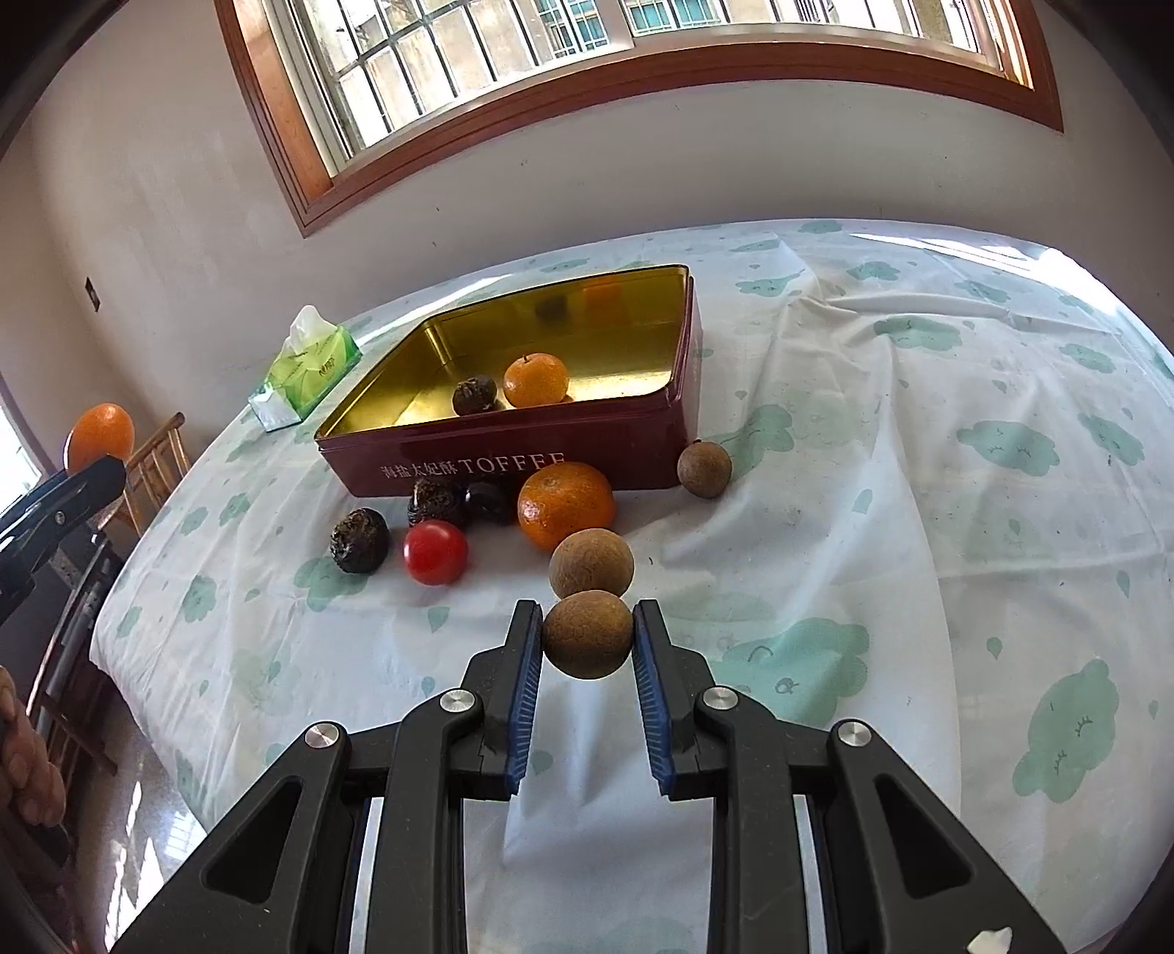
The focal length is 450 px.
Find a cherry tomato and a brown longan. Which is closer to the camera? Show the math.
Cherry tomato: pixel (436, 551), depth ~ 19.4 cm
Brown longan: pixel (587, 635), depth ~ 10.4 cm
Comparison: 10.4 < 19.4
Closer to the camera: brown longan
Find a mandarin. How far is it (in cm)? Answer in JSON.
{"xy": [565, 505], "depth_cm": 18.1}
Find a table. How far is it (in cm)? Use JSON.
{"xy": [954, 514], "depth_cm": 14.7}
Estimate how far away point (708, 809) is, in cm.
10.8
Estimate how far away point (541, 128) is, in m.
0.54
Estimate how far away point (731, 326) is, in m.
0.30
